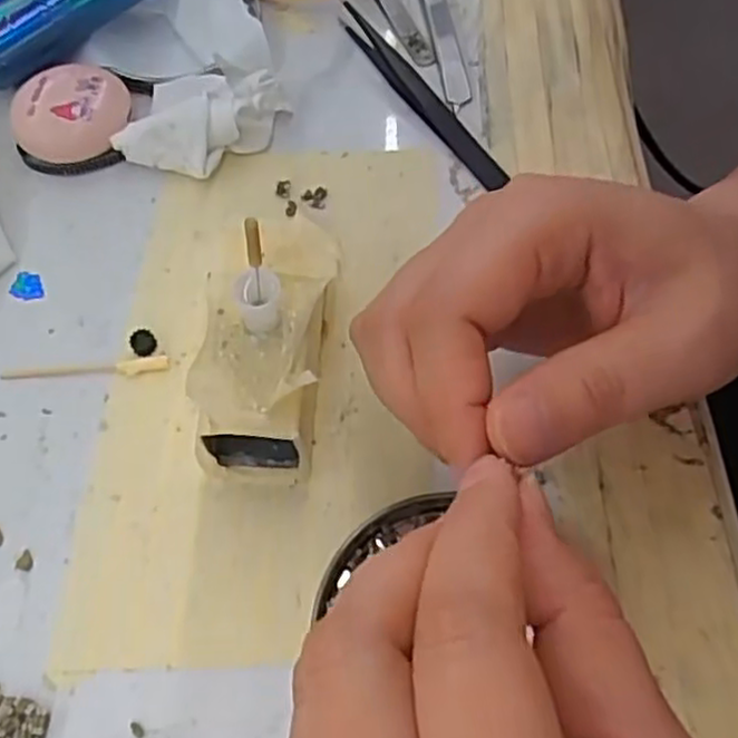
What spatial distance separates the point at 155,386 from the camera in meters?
0.272

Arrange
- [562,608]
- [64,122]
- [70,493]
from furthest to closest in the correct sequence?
[64,122]
[70,493]
[562,608]

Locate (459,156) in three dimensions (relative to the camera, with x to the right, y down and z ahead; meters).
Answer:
(0.036, -0.087, 0.317)

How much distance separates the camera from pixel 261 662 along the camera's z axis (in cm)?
23.1

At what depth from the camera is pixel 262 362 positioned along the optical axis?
0.778 ft

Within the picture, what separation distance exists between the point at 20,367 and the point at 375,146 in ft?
0.537

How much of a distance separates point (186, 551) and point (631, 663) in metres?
0.140

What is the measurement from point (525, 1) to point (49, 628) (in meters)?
0.317

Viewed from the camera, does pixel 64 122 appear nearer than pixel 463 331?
No

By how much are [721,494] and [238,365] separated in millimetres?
151

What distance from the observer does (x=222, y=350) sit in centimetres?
24.0

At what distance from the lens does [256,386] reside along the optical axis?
234 millimetres

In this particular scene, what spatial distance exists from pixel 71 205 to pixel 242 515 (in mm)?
152

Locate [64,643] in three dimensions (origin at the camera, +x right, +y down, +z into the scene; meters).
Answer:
(-0.088, 0.078, 0.233)

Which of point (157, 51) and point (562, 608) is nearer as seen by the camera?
point (562, 608)

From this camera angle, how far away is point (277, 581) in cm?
24.2

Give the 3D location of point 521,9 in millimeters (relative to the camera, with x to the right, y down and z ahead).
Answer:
(69, -164, 352)

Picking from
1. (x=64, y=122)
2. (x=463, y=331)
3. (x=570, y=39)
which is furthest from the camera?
(x=570, y=39)

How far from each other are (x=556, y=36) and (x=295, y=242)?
0.573 feet

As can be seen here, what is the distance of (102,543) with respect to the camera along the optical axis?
0.247 m

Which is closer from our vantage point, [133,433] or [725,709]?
[725,709]

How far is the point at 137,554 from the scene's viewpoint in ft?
0.807

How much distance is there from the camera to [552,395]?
17.7cm
